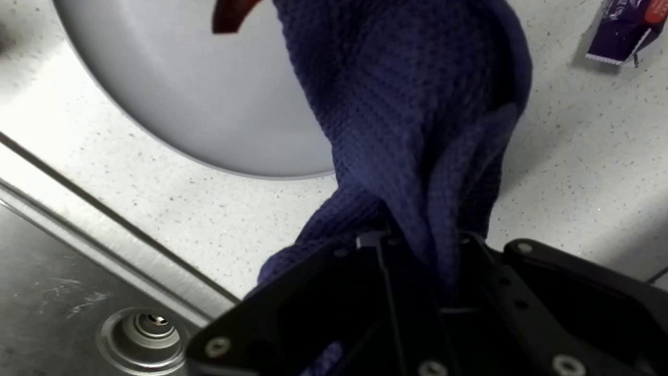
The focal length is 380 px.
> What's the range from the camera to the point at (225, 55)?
Approximately 25.3 centimeters
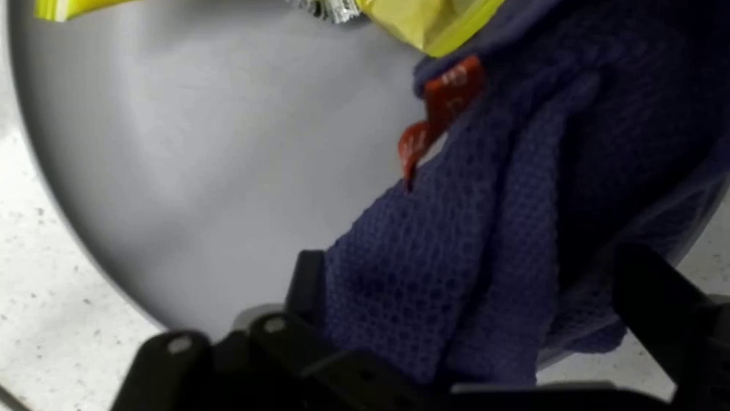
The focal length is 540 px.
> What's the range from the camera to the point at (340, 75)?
Approximately 20.2 centimeters
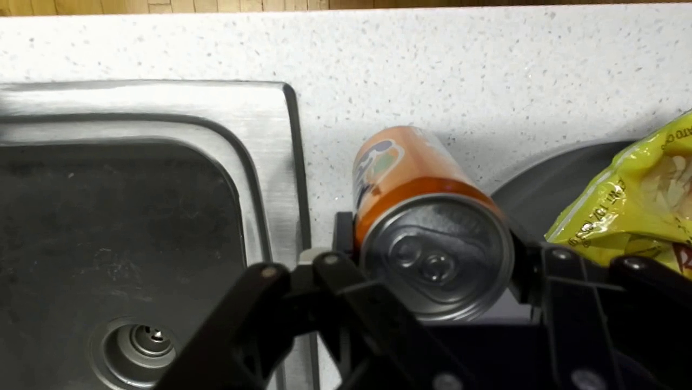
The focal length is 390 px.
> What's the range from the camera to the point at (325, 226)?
Approximately 29.3 centimeters
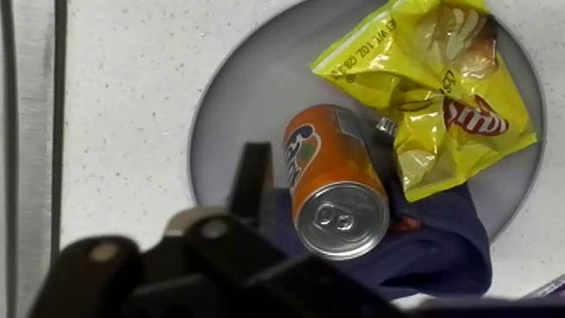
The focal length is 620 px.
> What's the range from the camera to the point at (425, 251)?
Approximately 40.2 centimeters
